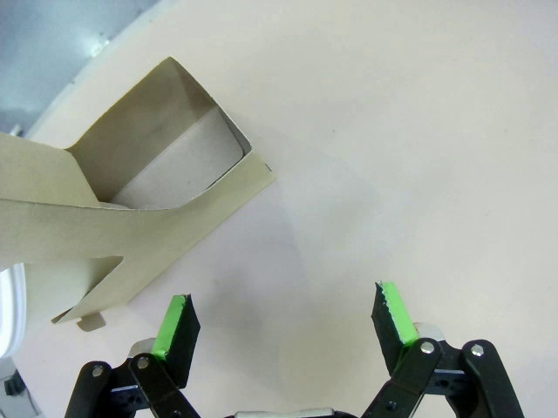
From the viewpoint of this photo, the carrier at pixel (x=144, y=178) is 0.259m away.
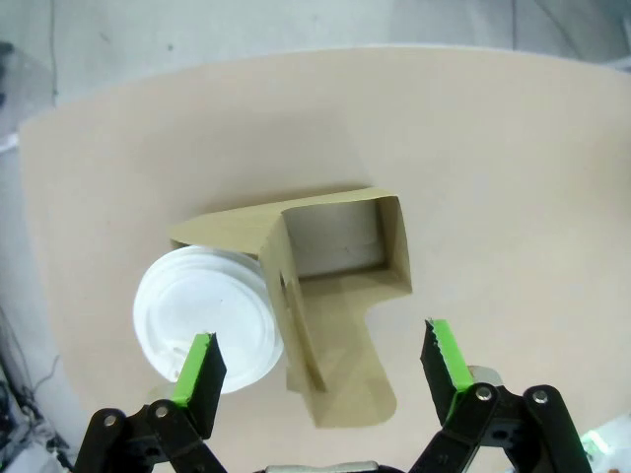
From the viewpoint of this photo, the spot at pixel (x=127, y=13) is 1.055m away.
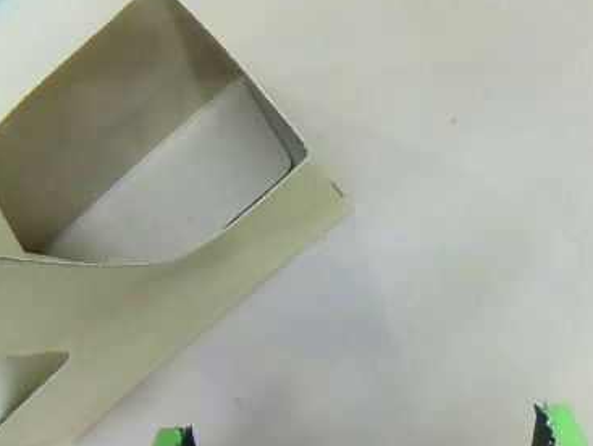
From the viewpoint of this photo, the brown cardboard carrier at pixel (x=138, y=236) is 0.265m away.
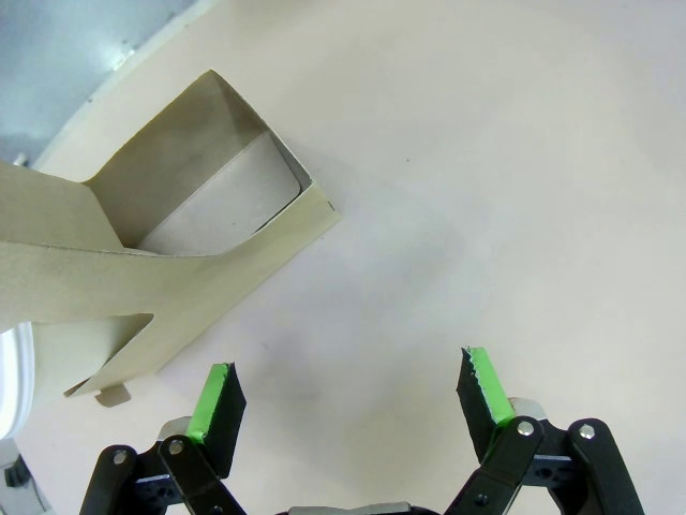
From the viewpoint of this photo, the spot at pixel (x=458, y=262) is 0.232m away.
